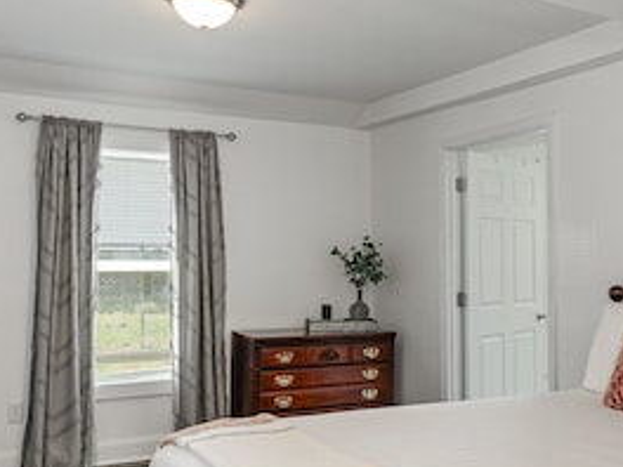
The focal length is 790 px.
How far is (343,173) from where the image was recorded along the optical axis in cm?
583

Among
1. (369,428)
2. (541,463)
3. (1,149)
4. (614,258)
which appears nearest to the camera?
(541,463)

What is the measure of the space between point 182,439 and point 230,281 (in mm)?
3012

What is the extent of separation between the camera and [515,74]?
413 centimetres

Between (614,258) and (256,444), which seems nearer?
(256,444)

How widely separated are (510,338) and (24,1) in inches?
134

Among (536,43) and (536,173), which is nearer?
(536,43)

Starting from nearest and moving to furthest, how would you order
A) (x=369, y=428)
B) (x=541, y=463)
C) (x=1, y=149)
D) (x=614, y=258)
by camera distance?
(x=541, y=463) → (x=369, y=428) → (x=614, y=258) → (x=1, y=149)

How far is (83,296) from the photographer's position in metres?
4.92

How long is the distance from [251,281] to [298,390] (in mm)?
898

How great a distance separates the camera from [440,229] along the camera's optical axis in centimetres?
502

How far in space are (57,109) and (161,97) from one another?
24.0 inches

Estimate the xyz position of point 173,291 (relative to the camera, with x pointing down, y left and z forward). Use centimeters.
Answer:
(38, 87, 524)

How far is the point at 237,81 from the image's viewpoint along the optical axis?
194 inches

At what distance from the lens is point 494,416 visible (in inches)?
108

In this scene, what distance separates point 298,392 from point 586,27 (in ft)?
9.00

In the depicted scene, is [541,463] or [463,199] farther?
[463,199]

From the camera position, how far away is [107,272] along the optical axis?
5130mm

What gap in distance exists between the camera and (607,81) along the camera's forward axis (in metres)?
3.75

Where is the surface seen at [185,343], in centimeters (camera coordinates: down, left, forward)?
(71, 79, 514)

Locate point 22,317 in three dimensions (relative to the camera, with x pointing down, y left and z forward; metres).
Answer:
(0.51, 1.70, 4.92)

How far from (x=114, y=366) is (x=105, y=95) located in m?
1.69

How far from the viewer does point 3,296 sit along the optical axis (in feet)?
16.0
